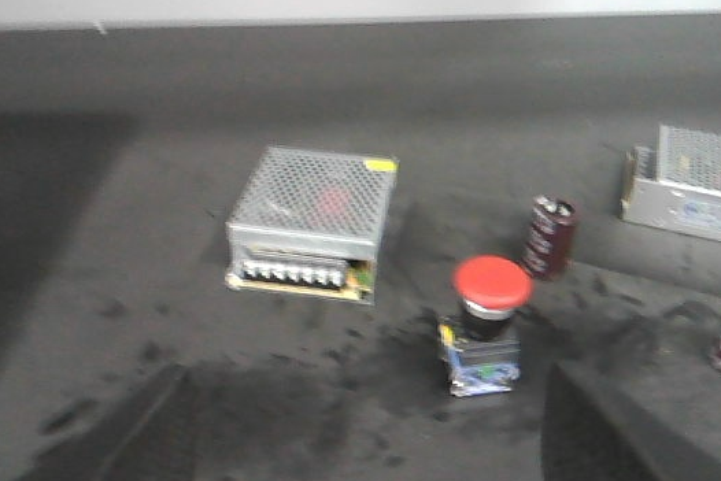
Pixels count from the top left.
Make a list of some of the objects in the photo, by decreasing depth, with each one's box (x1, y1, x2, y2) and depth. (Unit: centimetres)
1. silver metal power supply: [226, 147, 399, 303]; 45.1 cm
2. dark red cylinder: [522, 196, 580, 280]; 45.1 cm
3. red push button: [454, 255, 533, 311]; 35.1 cm

